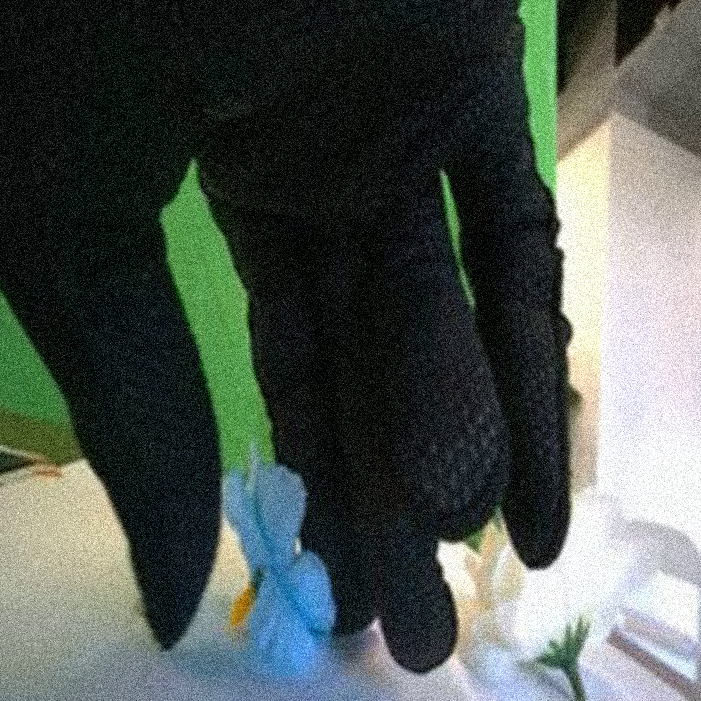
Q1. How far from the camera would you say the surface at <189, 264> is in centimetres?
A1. 63

